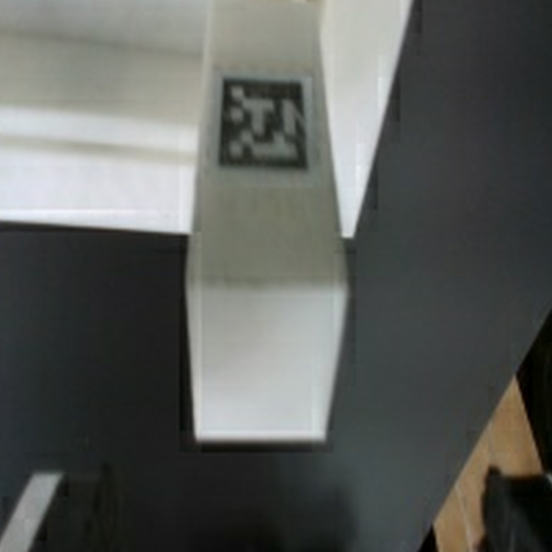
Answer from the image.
### So which is further, the spot at x=373, y=531 or the leg near x=263, y=271? Answer in JSON.
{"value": "spot at x=373, y=531"}

### Find the depth of the spot at x=258, y=128. I need it in centimetres. Answer in JSON.
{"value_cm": 10.4}

### What depth would a depth sensor at the camera report for the spot at x=547, y=368, in centimetres? Answer in JSON.
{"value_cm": 100.2}

### Report the depth value at the spot at x=489, y=235. I need it in centimetres. Answer in JSON.
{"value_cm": 23.1}

### Please verify whether the lens is less than 40 cm from the spot at x=373, y=338. Answer in JSON.
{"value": true}

